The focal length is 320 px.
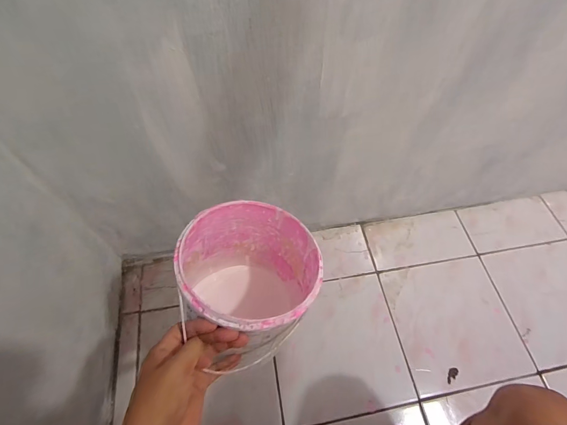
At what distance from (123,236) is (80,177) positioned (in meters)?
0.22

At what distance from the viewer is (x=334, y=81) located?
0.47 metres

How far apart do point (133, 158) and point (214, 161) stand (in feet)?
0.42

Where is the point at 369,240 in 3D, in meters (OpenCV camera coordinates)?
(0.243, 0.078, 0.896)

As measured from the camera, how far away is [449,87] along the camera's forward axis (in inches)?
21.07

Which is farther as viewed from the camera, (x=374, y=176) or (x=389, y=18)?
(x=374, y=176)

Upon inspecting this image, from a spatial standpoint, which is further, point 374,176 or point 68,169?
point 374,176

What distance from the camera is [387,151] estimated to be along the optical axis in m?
0.65

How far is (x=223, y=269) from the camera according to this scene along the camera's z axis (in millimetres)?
569

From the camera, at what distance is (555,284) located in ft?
2.78

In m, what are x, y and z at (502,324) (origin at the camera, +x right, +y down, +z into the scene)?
(0.549, 0.280, 0.789)

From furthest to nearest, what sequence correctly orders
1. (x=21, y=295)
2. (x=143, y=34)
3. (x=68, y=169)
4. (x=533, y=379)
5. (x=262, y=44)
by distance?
(x=533, y=379) → (x=68, y=169) → (x=21, y=295) → (x=262, y=44) → (x=143, y=34)

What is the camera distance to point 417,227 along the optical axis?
36.47 inches

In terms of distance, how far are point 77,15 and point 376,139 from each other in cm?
48.4

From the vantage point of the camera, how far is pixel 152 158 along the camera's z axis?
1.779ft

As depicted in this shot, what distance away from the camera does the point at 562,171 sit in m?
0.92

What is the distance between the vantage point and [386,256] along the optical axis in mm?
879

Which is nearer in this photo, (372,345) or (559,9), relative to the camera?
(559,9)

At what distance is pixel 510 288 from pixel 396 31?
2.518 feet

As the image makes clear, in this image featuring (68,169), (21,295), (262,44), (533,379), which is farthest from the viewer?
(533,379)

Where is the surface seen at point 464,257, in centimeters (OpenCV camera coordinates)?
(50.4, 12.4, 88.2)

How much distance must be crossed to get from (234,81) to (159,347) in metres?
0.34

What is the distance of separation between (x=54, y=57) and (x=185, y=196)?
31.2 cm
